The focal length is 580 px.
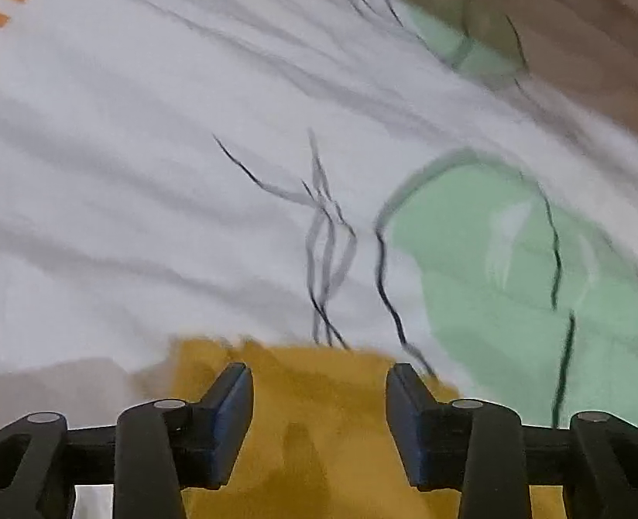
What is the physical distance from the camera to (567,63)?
788mm

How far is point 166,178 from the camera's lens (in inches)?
11.42

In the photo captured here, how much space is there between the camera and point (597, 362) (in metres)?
0.333

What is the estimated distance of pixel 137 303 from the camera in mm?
227

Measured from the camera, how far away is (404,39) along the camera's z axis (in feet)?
1.943

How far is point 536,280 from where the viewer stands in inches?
14.41

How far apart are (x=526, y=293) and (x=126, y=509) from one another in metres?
0.328

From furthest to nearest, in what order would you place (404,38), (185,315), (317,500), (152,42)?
(404,38) → (152,42) → (185,315) → (317,500)

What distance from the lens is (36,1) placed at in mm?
308

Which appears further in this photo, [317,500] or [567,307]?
[567,307]

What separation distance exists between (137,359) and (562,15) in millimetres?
956

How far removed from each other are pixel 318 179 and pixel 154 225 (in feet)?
0.391

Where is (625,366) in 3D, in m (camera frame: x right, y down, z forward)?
(0.202, 0.071, 0.338)

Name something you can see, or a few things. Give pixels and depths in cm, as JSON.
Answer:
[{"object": "yellow garment", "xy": [320, 451], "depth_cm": 21.3}]

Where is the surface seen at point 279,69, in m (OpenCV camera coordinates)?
(-0.026, -0.124, 0.363)

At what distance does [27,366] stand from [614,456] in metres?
0.184

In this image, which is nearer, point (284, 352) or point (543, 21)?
point (284, 352)

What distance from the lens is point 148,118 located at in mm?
311
